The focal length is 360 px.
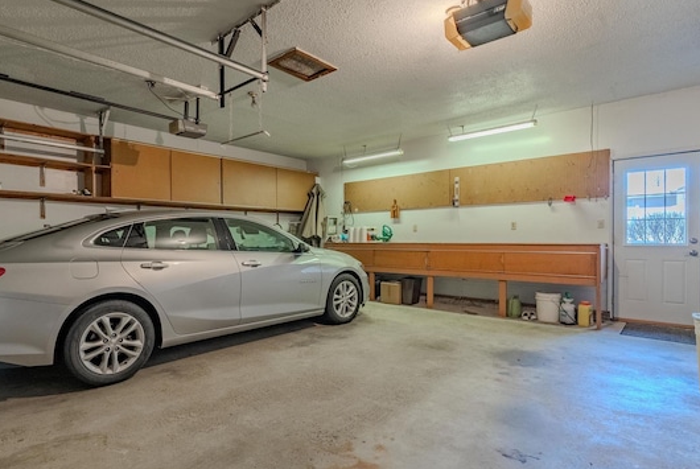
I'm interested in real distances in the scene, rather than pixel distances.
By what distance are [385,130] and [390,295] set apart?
2648 millimetres

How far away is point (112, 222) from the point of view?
104 inches

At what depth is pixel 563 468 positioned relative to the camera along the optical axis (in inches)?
64.8

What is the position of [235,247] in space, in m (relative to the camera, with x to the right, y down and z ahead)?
(-1.05, 0.13, 3.23)

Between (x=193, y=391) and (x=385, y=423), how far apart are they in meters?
1.30

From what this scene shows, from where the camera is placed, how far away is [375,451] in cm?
172

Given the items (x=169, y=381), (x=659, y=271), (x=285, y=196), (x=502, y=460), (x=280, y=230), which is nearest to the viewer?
(x=502, y=460)

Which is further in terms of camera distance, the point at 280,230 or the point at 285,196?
the point at 285,196

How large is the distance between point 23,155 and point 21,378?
2.94 meters

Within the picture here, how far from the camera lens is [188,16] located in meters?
2.72

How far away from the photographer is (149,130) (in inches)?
214

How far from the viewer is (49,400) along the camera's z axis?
215 centimetres

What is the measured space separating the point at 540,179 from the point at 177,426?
5332 mm

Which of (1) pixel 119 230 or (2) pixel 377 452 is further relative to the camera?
(1) pixel 119 230

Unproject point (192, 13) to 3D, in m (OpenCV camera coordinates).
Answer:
(-1.18, -1.63, 2.69)

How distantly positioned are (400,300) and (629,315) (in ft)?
9.38

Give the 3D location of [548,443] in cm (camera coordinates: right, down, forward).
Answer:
(98, 104, 185)

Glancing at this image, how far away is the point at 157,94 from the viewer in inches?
162

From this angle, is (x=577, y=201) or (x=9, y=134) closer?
(x=9, y=134)

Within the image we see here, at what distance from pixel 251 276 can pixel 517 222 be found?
410 cm

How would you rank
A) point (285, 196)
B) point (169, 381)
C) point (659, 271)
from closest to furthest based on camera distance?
point (169, 381) < point (659, 271) < point (285, 196)

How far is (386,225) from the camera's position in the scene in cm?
694

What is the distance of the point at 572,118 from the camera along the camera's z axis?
5.20m
